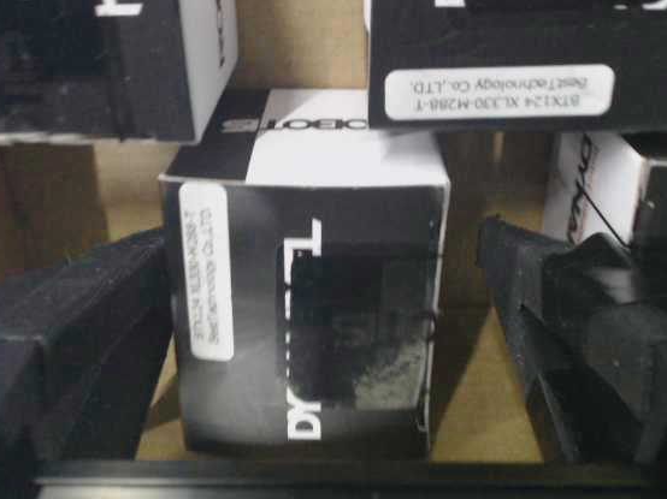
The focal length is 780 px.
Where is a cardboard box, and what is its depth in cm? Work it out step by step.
Position in the image: (306, 217)
Opposite edges: (172, 274), (438, 274)
Size in the image = 438 - 172 = 266 px
Actual size ≈ 4.5 cm
Depth = focal length × actual size / size in the image = 780 × 4.5 / 266 = 13.2 cm
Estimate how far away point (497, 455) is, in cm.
15.1
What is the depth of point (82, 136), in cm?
12.1
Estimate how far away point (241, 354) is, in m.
0.140
